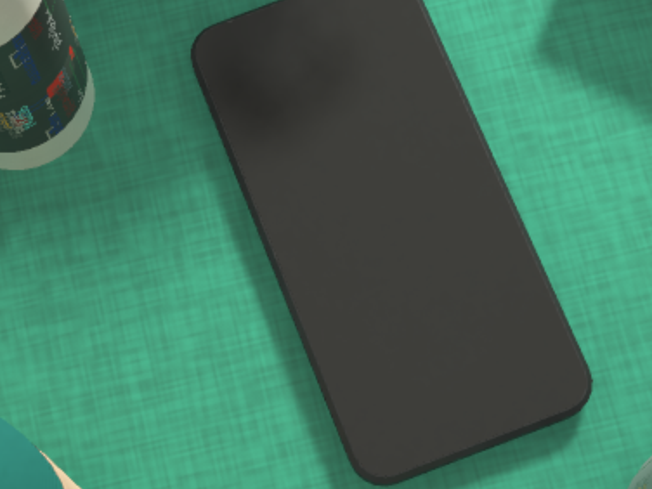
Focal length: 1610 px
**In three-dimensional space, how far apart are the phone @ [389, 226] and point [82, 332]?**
94 mm or so.

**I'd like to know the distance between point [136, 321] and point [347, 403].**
About 67 mm apart.

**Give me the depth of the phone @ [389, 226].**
Looks like 462 mm.

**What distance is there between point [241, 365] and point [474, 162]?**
approx 89 mm

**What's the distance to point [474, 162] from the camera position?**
Around 468 mm.

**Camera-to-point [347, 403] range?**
447 mm from the camera.

